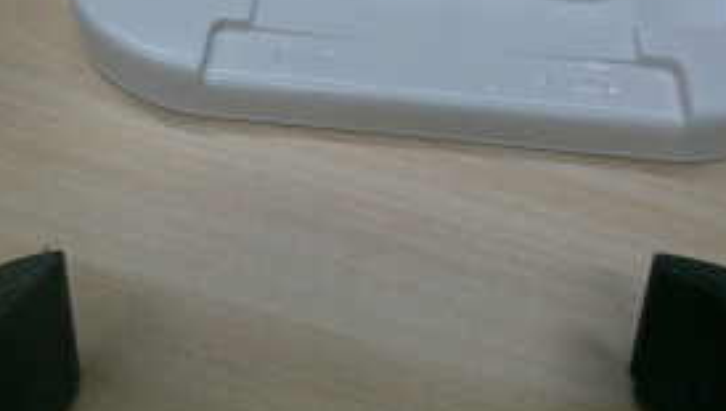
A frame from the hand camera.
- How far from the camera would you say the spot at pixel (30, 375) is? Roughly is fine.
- 6 cm
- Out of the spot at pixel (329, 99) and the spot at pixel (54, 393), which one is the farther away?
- the spot at pixel (329, 99)
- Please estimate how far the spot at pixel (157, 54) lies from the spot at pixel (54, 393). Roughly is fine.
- 7 cm
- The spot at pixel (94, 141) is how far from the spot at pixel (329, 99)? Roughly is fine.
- 5 cm
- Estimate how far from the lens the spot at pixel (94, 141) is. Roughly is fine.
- 11 cm
